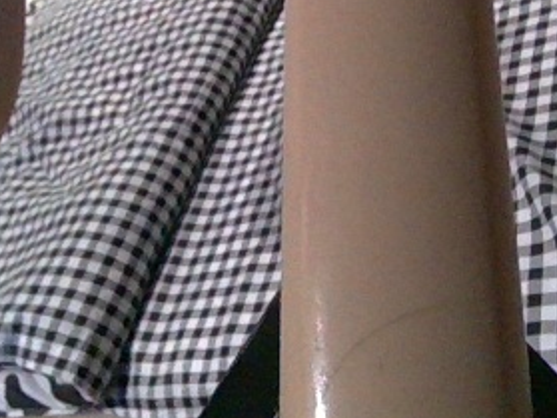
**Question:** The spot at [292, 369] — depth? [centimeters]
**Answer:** 7.4

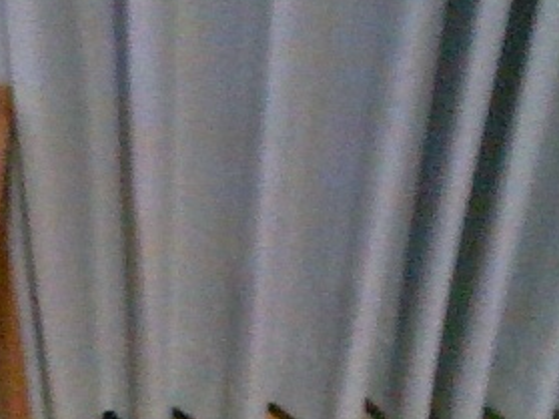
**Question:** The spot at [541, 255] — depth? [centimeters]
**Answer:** 98.3

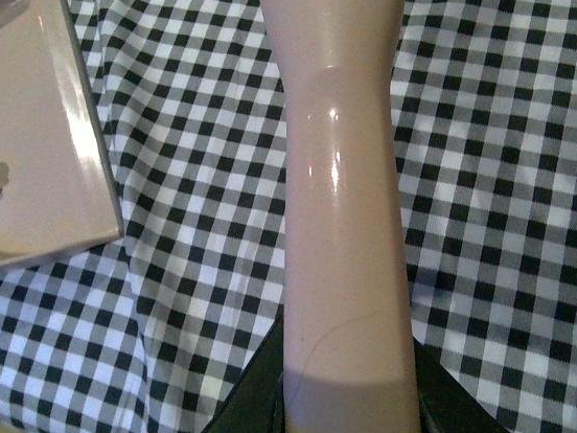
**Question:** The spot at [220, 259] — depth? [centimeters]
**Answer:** 25.8

